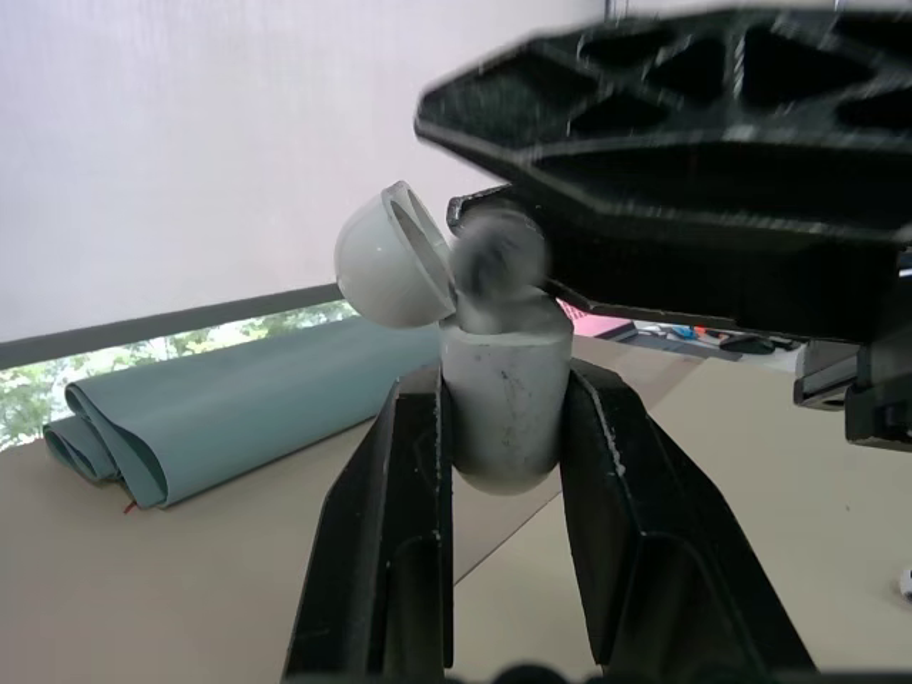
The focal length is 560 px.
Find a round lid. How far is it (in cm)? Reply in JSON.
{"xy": [386, 258], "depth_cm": 7.4}
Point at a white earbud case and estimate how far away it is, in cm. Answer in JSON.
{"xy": [498, 422], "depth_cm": 8.0}
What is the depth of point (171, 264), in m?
0.696
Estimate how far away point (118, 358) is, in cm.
67.8
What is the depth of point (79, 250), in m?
0.622
